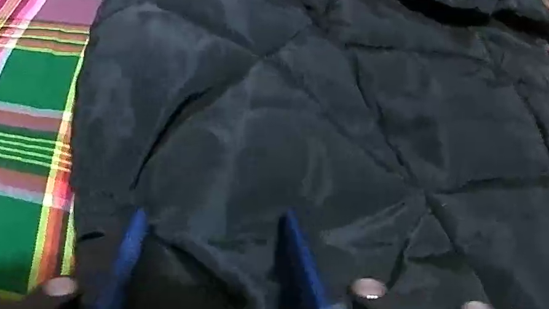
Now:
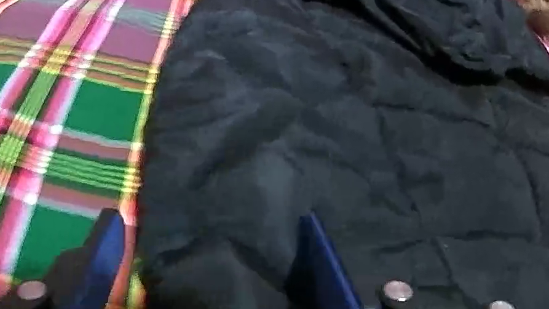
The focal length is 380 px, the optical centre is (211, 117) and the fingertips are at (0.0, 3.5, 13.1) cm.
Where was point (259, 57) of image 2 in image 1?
[206, 4]
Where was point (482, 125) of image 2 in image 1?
[476, 60]
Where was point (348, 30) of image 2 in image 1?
out of view
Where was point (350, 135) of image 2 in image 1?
[318, 83]
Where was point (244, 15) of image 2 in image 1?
out of view
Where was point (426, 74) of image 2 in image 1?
[406, 12]
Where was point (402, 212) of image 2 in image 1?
[387, 166]
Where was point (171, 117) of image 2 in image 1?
[102, 77]
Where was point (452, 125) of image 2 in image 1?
[442, 62]
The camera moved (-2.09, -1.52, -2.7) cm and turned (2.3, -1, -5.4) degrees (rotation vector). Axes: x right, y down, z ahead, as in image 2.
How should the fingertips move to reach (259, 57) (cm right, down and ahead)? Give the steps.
Same point in image 1: (206, 4)
Lens distortion: too large to triangulate
Depth ≈ 19.2 cm
Right of the camera = (x − centre x) × depth / focal length = (259 − 211) × 19.2 / 380 = 2.4 cm
Down from the camera = (y − centre y) × depth / focal length = (57 − 117) × 19.2 / 380 = -3.0 cm
From the fingertips = (right, down, depth) − fingertips = (2.4, -3.0, 19.2) − (0.0, 3.5, 13.1) = (2.4, -6.5, 6.1) cm
Between the fingers? no
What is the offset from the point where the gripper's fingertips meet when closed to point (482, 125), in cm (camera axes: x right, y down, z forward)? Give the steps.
Same point in image 1: (476, 60)
Lens distortion: too large to triangulate
Depth ≈ 21.8 cm
Right of the camera ≈ 19.1 cm
Down from the camera ≈ 0.5 cm
From the fingertips = (right, down, depth) − fingertips = (19.1, 0.5, 21.8) − (0.0, 3.5, 13.1) = (19.1, -3.0, 8.7) cm
Between the fingers? no
